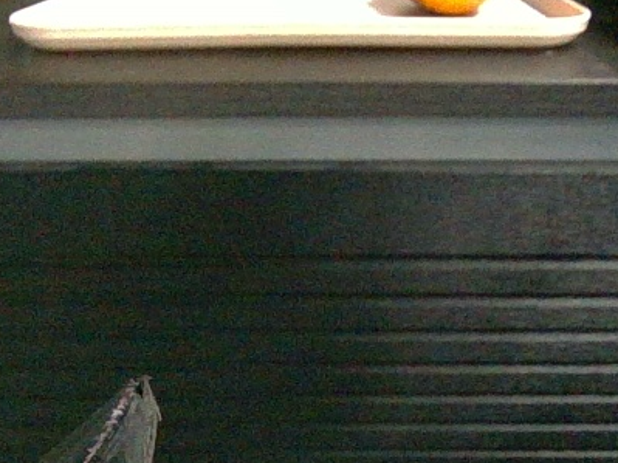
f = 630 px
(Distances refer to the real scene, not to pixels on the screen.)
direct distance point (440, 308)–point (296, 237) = 8 centimeters.
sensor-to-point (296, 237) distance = 30 centimeters.
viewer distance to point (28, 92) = 29 centimeters.
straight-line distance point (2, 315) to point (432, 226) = 23 centimeters.
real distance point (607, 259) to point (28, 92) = 28 centimeters.
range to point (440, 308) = 32 centimeters.
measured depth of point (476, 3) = 37 centimeters.
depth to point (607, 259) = 30 centimeters.
